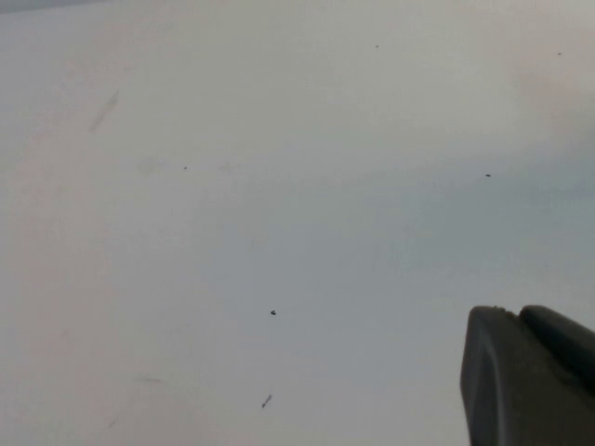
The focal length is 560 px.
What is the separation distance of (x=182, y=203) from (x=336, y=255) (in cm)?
10.9

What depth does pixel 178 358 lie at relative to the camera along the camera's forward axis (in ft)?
0.90

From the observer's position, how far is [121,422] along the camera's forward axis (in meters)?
0.25

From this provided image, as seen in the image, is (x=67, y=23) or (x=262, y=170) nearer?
(x=262, y=170)

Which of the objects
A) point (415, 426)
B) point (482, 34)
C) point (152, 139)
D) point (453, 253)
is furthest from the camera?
point (482, 34)

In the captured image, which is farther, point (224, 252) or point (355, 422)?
point (224, 252)

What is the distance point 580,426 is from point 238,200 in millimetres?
306

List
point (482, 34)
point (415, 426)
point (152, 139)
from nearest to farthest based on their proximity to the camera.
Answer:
point (415, 426)
point (152, 139)
point (482, 34)

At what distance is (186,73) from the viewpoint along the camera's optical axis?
1.596 ft

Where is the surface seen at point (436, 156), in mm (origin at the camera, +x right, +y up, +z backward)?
(98, 55, -391)

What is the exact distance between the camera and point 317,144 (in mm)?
408

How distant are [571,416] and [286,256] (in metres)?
0.26

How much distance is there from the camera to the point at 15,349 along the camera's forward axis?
0.28 metres

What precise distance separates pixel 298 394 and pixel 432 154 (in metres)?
0.21

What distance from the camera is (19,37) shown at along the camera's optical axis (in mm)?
548

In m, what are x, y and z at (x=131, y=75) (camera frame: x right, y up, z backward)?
(-0.139, 0.137, -0.486)

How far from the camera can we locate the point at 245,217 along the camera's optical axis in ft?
1.16

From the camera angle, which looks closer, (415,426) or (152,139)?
(415,426)

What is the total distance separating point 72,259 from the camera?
33.1 centimetres

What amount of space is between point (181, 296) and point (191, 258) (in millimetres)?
30

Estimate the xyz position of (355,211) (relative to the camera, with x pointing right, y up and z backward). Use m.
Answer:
(0.038, 0.015, -0.352)

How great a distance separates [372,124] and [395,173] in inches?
2.44

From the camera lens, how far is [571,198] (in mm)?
354
